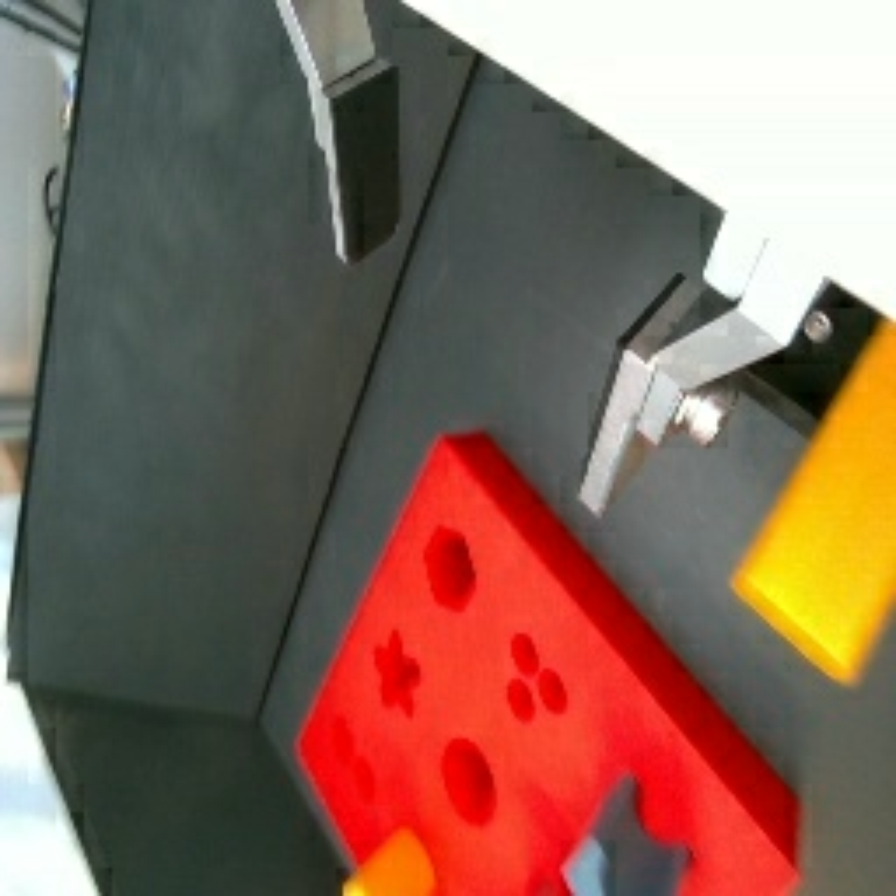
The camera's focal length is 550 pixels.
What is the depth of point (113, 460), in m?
0.402
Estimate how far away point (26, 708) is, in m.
0.489
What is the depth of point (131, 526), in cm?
42.4
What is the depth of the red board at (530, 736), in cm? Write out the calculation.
Actual span: about 17.5 cm
Endpoints: (418, 833), (652, 633)
Apparent span = sqrt((652 - 418)^2 + (833 - 633)^2) = 308 px
Distance = focal length * actual span / apparent span = 550 * 17.5 / 308 = 31.2 cm
